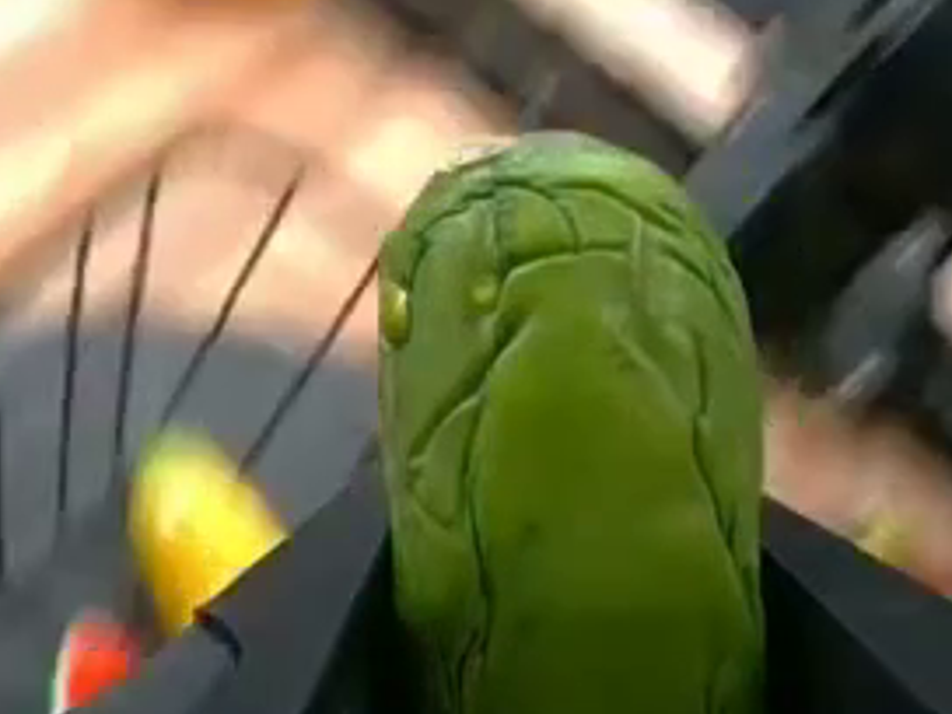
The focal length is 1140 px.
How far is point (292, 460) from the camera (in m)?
0.386
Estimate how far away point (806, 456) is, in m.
0.485
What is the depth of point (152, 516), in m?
0.340
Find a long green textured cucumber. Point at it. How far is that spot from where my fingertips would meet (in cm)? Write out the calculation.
Where the fingertips would meet: at (574, 536), depth ≈ 11.0 cm
Long green textured cucumber: at (575, 523), depth ≈ 7.9 cm
Ahead = object depth - fingertip depth = 7.9 - 11.0 = -3.1 cm
Right of the fingertips ≈ -0.3 cm
Down from the fingertips ≈ -0.6 cm
Total distance = √(ahead² + right² + down²) = √((-3.1)² + (-0.3)² + (-0.6)²) = 3.2 cm
